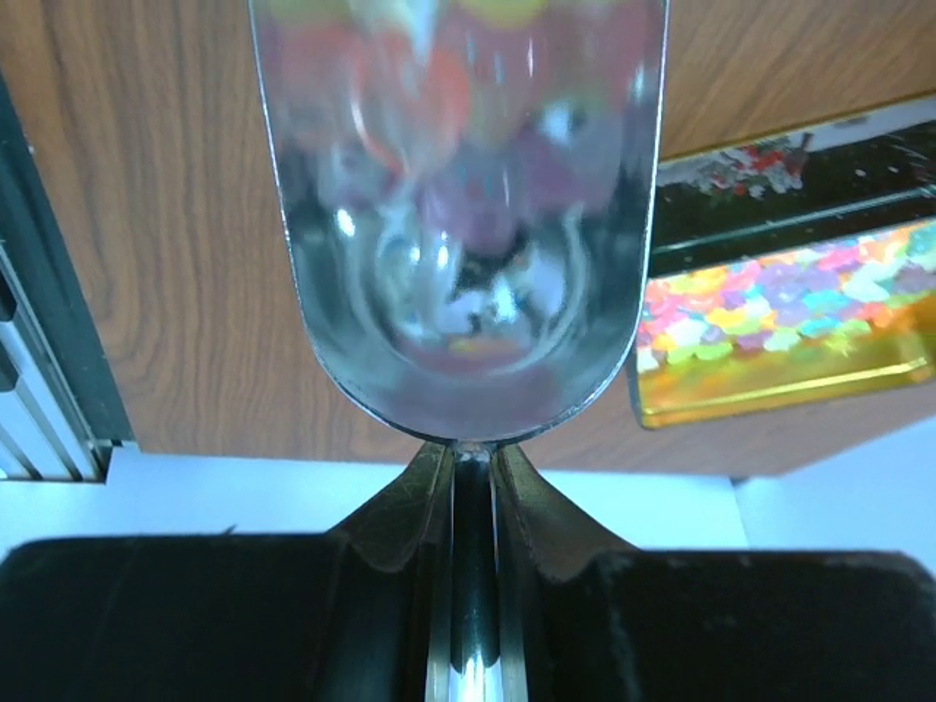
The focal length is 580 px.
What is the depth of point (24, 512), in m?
0.472
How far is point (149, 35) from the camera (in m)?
0.173
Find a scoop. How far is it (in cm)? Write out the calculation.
Position in the image: (470, 291)
Edge pixels: (306, 324), (652, 190)
Apparent size = sqrt((652 - 306)^2 + (324 - 190)^2) = 371 px
Actual size ≈ 6.0 cm
Distance = focal length * actual size / apparent size = 580 * 6.0 / 371 = 9.4 cm
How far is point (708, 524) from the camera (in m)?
0.734
